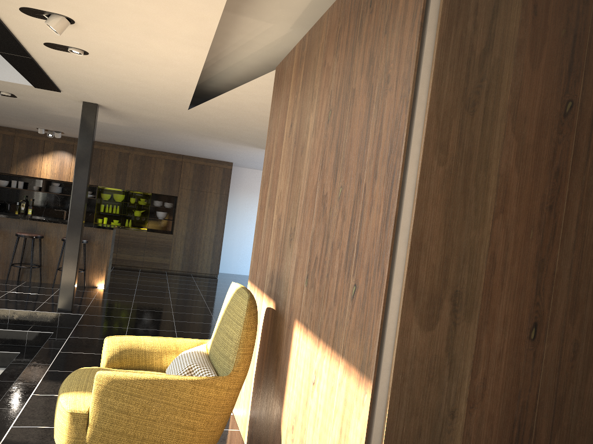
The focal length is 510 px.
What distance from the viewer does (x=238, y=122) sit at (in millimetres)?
6624

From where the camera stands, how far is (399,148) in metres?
1.74

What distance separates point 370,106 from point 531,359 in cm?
112

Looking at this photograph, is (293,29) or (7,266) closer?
(293,29)

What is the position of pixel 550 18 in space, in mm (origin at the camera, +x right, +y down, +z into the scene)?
(900, -747, 1821)

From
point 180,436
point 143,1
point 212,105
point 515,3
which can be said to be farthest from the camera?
point 212,105

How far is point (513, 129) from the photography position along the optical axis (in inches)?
71.0

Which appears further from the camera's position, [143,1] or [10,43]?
[10,43]

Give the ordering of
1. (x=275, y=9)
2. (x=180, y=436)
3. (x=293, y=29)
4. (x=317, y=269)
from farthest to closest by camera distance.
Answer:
(x=293, y=29) → (x=275, y=9) → (x=180, y=436) → (x=317, y=269)

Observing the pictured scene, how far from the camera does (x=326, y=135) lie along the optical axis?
2536 millimetres

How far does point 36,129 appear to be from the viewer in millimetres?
10344

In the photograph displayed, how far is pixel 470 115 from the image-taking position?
1756 mm

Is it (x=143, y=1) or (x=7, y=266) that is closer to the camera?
(x=143, y=1)

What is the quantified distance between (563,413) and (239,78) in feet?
15.5

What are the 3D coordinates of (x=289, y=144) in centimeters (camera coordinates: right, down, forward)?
(-4, -53, 324)

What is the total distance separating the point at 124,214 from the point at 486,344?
11.0 metres

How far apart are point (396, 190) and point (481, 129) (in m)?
0.37

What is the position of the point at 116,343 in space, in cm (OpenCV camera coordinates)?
(-111, 70, 315)

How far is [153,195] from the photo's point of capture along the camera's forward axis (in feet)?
40.3

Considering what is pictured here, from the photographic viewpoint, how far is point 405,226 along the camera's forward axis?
1.73 m

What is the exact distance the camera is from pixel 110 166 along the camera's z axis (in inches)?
443

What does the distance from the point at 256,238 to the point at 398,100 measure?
7.47ft

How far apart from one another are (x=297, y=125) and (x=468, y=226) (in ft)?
5.17
